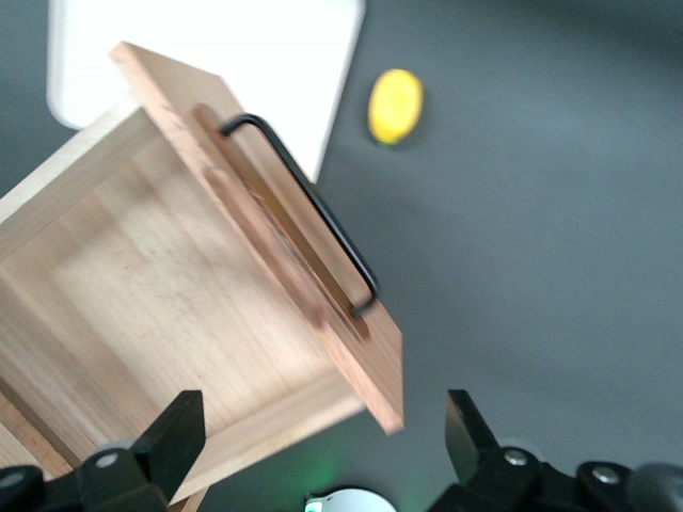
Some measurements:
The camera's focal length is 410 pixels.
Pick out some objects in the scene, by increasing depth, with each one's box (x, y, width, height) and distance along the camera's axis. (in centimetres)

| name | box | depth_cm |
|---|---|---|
| wooden drawer | [0, 44, 402, 456] | 36.3 |
| yellow lemon | [368, 69, 55, 76] | 47.3 |
| white tray | [47, 0, 318, 181] | 51.0 |

